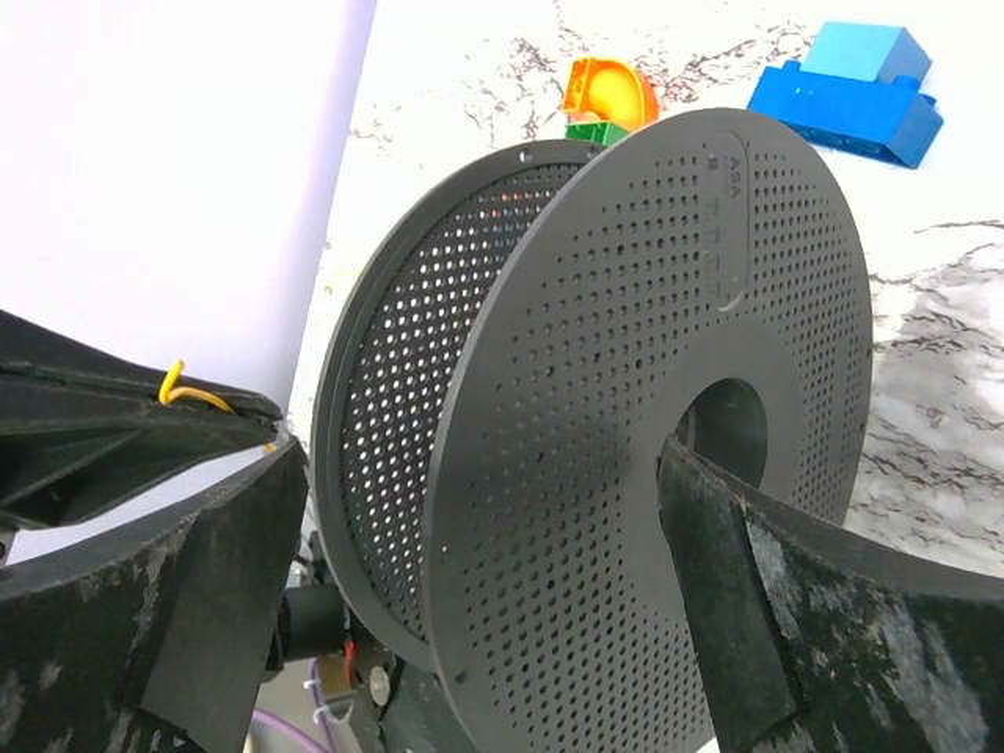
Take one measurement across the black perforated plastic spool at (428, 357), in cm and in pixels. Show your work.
Actual size ≈ 14.0 cm
Endpoints: (350, 602), (494, 152)
Size in pixels = √((494 - 350)² + (602 - 152)²) = 472 px
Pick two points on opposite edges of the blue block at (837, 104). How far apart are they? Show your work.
Actual size ≈ 6.9 cm
Endpoints: (759, 85), (938, 130)
Size in pixels = √((938 - 759)² + (130 - 85)²) = 185 px
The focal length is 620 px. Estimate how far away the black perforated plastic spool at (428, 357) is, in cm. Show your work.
Depth = focal length × actual size / size in pixels = 620 × 14.0 / 472 = 18.4 cm
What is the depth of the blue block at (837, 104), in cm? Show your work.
Depth = focal length × actual size / size in pixels = 620 × 6.9 / 185 = 23.1 cm
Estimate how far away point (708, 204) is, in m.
0.151
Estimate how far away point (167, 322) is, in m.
0.660
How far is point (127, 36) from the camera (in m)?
0.558
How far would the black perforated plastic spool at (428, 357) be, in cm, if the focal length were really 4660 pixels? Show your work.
Depth = focal length × actual size / size in pixels = 4660 × 14.0 / 472 = 138.2 cm
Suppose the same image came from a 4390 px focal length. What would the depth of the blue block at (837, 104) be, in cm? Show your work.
Depth = focal length × actual size / size in pixels = 4390 × 6.9 / 185 = 163.7 cm
